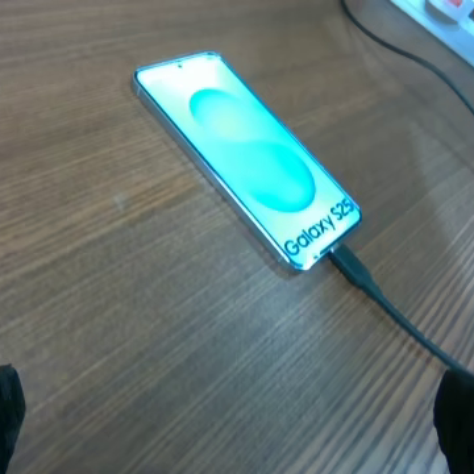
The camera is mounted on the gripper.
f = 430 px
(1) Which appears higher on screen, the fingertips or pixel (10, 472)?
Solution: the fingertips
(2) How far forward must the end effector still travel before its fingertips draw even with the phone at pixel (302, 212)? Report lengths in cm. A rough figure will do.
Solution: 15
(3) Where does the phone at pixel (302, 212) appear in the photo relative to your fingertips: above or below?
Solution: above
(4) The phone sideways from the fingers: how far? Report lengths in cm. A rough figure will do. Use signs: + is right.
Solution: +4
